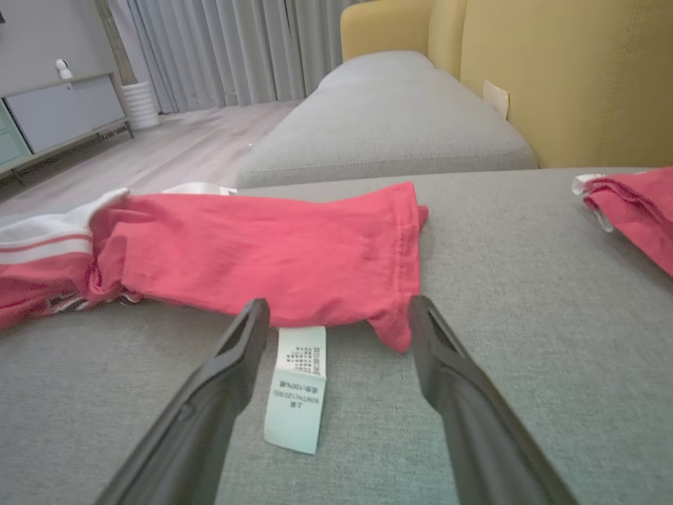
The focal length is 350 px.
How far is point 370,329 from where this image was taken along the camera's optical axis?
0.194 metres

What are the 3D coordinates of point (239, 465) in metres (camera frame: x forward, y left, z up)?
(0.143, 0.043, -0.093)

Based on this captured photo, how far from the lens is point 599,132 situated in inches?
19.59

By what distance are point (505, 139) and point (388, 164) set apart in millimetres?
213

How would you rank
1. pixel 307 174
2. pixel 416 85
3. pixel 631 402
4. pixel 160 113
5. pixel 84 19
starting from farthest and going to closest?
pixel 160 113
pixel 84 19
pixel 416 85
pixel 307 174
pixel 631 402

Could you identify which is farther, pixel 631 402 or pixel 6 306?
pixel 6 306

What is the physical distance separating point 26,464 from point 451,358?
0.209 metres

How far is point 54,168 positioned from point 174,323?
9.367 feet

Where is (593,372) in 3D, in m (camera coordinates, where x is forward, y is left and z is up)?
(0.160, -0.124, -0.058)

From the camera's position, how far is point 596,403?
148 millimetres

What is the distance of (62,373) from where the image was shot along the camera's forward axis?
194 millimetres

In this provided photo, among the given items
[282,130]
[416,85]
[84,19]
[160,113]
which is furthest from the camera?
[160,113]

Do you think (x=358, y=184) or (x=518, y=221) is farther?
(x=358, y=184)

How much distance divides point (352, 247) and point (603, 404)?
15.2cm

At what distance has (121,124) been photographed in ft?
9.648

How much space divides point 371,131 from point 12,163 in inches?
88.92

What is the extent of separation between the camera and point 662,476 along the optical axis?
12.2 cm

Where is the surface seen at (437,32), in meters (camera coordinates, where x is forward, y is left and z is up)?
(1.968, -0.552, 1.205)

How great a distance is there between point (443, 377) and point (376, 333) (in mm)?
100

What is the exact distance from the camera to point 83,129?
2.392 m

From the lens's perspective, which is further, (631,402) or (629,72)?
(629,72)

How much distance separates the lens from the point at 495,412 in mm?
64

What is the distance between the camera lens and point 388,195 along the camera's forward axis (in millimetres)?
281
